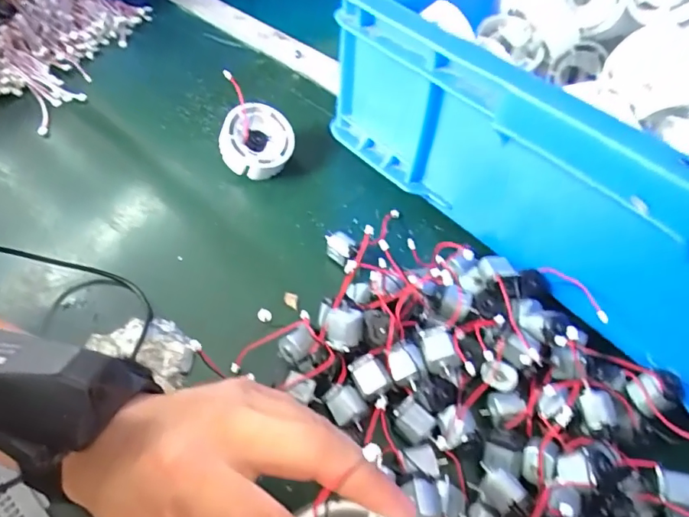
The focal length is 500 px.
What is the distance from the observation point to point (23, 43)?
0.490 meters

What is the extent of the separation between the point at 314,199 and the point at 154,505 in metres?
0.264

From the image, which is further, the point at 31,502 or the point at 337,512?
the point at 31,502

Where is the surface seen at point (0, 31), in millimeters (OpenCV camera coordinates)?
(-358, -236, 506)

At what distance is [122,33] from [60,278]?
1.062 feet

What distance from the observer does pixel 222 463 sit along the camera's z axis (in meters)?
0.170

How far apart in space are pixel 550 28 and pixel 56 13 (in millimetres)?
487

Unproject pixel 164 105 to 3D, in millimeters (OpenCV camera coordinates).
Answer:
(-168, -143, 458)

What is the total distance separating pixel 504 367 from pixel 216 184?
261mm

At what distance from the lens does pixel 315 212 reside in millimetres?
385

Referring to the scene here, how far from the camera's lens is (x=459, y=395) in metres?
0.283

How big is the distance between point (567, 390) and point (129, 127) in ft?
1.335

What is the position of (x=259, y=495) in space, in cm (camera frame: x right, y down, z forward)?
(-2.9, 8.0, 16.6)

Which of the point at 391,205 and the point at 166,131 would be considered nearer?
the point at 391,205

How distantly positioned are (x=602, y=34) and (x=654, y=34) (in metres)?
0.035

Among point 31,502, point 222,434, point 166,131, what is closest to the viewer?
point 222,434

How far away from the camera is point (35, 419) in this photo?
0.576 feet

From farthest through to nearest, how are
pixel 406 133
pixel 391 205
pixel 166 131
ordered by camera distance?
pixel 406 133 → pixel 166 131 → pixel 391 205

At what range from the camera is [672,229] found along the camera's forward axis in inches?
8.86

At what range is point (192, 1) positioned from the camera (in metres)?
0.575

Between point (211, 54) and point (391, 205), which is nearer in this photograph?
point (391, 205)

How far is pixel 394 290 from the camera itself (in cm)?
30.5

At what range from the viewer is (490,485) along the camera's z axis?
9.53 inches
